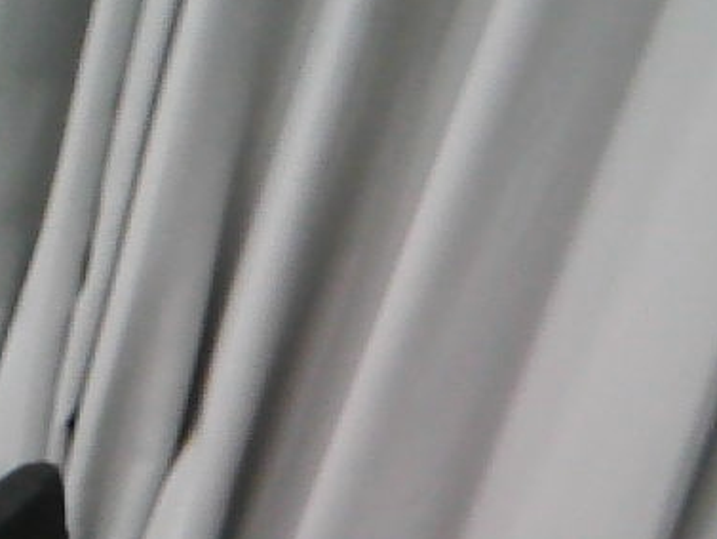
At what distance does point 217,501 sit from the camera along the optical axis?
26.52 inches

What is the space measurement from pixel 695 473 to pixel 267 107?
38.5 centimetres

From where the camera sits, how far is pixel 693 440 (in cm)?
57.9

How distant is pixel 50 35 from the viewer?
0.69 meters

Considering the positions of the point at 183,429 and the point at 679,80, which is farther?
the point at 183,429

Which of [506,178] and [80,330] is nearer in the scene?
[506,178]

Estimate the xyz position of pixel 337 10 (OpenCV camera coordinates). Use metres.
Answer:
(-0.013, -0.169, 0.612)

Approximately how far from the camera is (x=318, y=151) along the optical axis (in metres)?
0.62

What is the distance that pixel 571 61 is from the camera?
59.3cm

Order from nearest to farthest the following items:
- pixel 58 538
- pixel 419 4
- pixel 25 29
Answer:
pixel 58 538
pixel 419 4
pixel 25 29

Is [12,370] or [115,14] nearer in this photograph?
[115,14]

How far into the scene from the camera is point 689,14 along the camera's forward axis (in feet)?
1.85

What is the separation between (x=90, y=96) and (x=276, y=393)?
0.796ft

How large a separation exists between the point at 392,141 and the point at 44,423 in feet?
1.06

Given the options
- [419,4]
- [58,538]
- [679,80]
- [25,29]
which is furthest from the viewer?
[25,29]

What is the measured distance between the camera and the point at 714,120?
1.829 feet

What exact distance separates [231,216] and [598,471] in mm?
313

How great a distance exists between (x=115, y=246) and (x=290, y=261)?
0.414 feet

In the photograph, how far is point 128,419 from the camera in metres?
0.69

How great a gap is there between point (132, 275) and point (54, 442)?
13.9 centimetres

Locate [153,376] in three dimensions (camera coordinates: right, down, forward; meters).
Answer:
(-0.147, 0.077, 0.682)

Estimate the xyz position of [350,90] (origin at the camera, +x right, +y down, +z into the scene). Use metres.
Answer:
(-0.005, -0.119, 0.622)

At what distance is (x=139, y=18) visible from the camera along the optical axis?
64.9 centimetres
